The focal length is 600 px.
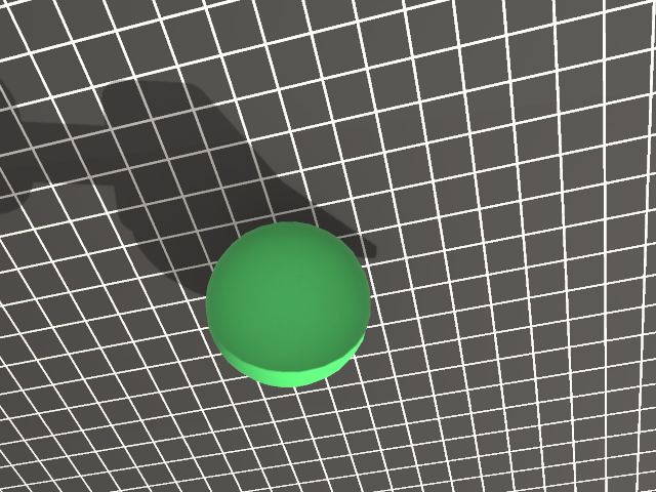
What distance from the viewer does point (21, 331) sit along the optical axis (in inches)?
7.81

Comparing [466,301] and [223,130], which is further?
[466,301]

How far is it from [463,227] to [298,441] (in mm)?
105

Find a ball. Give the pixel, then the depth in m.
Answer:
(288, 303), 0.142 m

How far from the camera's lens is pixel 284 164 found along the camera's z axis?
0.548ft

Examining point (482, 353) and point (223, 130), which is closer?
point (223, 130)

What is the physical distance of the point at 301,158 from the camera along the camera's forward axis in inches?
6.54

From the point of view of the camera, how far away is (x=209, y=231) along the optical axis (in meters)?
0.178

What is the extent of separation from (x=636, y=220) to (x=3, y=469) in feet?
0.796

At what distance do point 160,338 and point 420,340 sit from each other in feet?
0.283

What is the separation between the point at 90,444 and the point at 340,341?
0.429 feet

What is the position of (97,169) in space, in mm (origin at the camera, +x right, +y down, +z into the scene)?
(-64, -21, 168)

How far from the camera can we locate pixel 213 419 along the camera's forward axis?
0.219 m

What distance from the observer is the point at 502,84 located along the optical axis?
155mm

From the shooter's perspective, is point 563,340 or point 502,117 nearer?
point 502,117

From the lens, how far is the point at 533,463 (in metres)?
0.230

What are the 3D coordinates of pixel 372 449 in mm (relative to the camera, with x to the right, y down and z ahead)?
(17, 76, 226)

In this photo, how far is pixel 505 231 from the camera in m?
0.177
